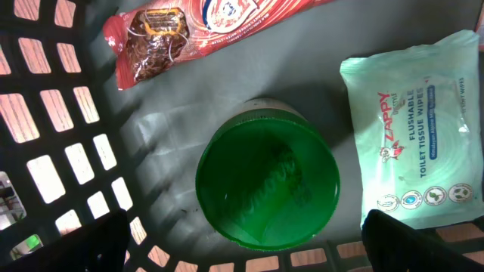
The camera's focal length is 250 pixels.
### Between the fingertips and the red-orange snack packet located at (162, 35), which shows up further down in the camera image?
the fingertips

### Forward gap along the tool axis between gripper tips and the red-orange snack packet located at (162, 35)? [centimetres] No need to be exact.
10 centimetres

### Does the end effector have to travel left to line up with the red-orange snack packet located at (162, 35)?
yes

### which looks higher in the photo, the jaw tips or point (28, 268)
the jaw tips

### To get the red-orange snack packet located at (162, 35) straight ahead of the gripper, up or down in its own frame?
up

